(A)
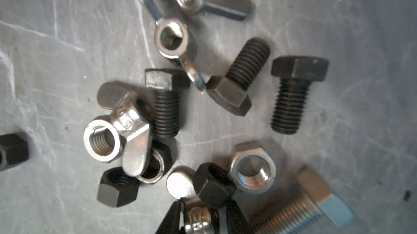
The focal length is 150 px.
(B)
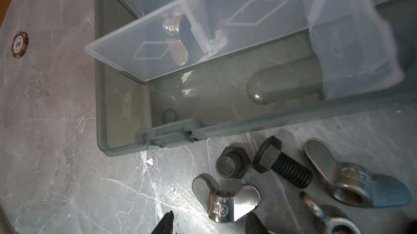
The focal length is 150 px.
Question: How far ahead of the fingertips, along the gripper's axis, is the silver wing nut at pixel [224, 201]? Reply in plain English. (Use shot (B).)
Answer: It's 0.014m.

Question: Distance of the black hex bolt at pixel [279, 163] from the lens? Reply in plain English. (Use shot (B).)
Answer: 0.098m or so.

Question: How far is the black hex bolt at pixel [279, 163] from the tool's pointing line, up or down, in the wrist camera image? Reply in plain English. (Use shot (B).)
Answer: Estimate: 0.027m up.

